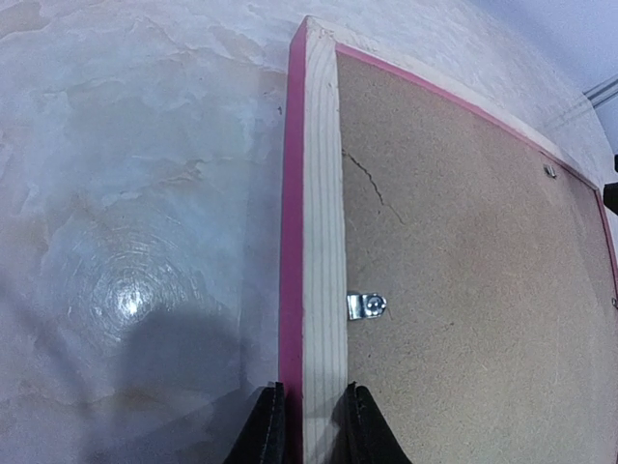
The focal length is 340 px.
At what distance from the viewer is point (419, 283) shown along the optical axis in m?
0.132

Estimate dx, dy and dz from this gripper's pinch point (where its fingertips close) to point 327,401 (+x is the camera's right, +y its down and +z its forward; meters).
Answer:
(0.004, -0.003, -0.005)

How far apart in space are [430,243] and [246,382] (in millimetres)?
93

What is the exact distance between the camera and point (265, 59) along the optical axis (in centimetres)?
14.0

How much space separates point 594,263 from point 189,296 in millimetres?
301

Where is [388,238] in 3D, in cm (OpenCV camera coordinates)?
(3.1, 0.2, 13.2)

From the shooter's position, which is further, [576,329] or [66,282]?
[576,329]

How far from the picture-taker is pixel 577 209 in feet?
0.743

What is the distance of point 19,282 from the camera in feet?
0.250

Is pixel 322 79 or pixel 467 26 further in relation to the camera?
pixel 467 26

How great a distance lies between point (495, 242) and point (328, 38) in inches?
5.18

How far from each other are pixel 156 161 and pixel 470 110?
17.9cm

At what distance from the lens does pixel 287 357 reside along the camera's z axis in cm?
10.0

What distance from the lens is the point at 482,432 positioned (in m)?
0.124

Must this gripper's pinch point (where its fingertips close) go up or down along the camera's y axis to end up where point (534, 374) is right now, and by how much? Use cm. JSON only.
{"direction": "down", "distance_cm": 2.7}

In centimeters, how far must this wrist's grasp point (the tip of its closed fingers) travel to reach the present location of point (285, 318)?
2.8

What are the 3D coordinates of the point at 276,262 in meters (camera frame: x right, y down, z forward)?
(-0.011, 0.010, 0.115)

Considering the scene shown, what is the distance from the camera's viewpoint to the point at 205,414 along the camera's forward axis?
90 mm

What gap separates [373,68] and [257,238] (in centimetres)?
10.8

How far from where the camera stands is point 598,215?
25.3cm

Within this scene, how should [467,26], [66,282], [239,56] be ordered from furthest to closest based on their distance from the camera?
[467,26]
[239,56]
[66,282]

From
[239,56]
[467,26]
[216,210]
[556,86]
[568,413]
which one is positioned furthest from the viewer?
[556,86]

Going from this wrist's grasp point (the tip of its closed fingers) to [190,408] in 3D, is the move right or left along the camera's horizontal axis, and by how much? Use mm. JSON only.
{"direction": "left", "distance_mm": 37}

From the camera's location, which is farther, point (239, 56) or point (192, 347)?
point (239, 56)

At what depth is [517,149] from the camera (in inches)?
7.91

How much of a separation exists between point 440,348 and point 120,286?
0.121 metres

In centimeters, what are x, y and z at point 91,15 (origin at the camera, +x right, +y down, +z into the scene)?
(-9.8, -9.7, 10.9)
